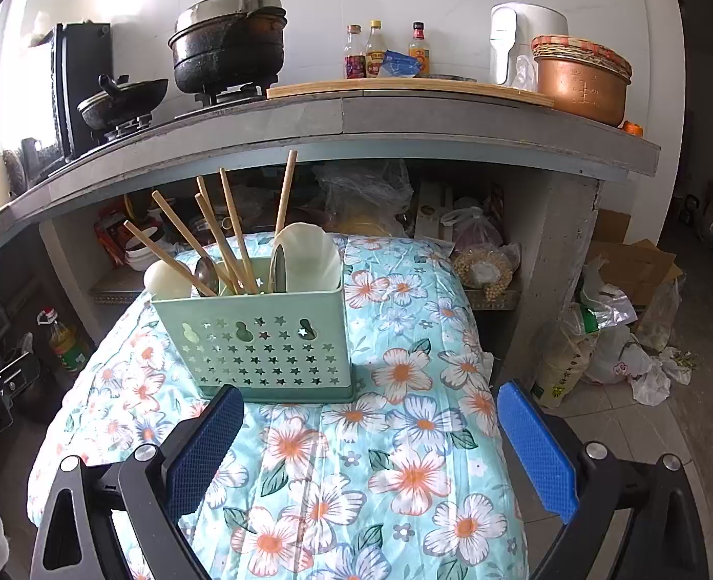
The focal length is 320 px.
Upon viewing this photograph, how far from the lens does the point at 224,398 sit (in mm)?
94

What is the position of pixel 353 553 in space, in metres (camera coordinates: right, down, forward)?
(-0.005, 0.212, 0.189)

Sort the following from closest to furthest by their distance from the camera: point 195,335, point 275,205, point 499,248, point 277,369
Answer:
point 195,335 → point 277,369 → point 499,248 → point 275,205

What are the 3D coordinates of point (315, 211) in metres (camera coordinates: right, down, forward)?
(-0.117, -0.221, 0.866)

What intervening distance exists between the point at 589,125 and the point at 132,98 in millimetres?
1086

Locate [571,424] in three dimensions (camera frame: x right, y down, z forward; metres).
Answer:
(0.653, 0.408, 0.730)

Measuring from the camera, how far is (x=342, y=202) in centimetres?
73.1

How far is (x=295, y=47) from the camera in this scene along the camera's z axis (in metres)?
0.795

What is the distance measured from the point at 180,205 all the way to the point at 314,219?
0.668m

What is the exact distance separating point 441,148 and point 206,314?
1.401ft

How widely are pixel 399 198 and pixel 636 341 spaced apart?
3.138 feet

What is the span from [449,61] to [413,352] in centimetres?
92.5

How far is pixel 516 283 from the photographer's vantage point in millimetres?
680

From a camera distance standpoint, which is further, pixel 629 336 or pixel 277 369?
pixel 629 336

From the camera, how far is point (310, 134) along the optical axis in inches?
17.66

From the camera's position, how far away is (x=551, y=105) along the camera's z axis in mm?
351

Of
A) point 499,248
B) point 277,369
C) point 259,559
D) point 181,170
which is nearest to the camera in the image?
point 259,559

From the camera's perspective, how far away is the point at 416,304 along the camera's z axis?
43.3 centimetres

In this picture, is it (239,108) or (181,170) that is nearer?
(239,108)

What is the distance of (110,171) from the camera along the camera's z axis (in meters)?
0.488

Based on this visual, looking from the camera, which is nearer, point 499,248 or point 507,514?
point 507,514

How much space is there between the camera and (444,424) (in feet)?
0.918

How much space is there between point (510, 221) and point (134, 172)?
88.3 centimetres
